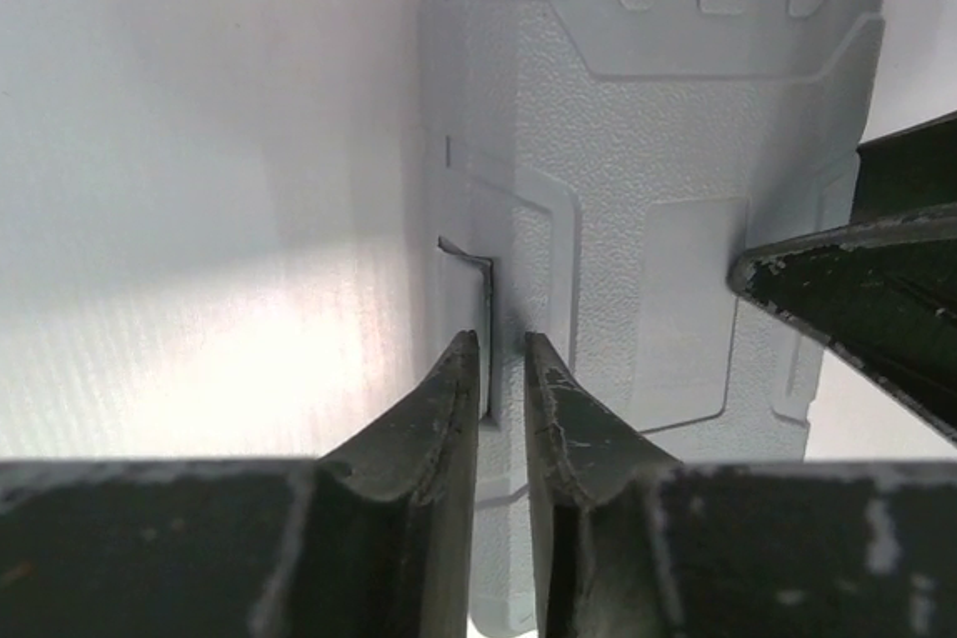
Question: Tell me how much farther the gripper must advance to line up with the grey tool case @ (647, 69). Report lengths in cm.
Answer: 4.2 centimeters

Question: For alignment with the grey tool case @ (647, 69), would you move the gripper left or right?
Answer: Right

